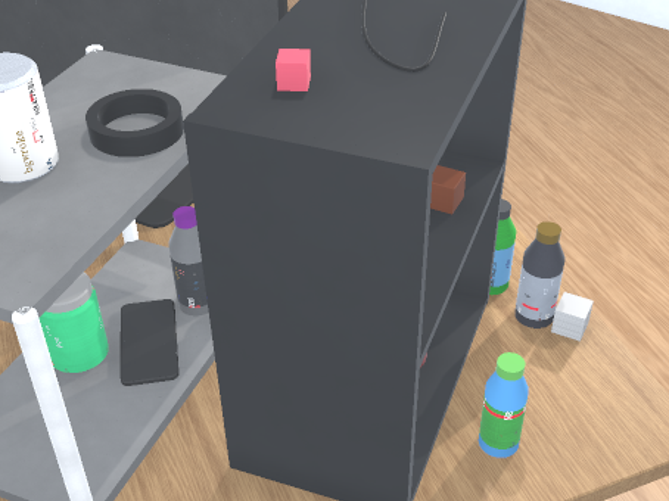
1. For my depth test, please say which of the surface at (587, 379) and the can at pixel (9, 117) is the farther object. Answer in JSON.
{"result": "surface at (587, 379)"}
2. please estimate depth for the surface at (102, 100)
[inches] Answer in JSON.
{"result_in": 40.3}
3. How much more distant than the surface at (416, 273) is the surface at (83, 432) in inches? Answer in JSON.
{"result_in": 11.8}
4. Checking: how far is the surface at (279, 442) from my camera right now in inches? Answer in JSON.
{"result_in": 39.0}
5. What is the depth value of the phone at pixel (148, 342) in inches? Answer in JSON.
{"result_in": 46.4}
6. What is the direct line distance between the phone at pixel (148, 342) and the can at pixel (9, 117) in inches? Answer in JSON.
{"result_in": 15.0}
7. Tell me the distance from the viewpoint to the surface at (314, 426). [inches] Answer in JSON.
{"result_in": 37.5}
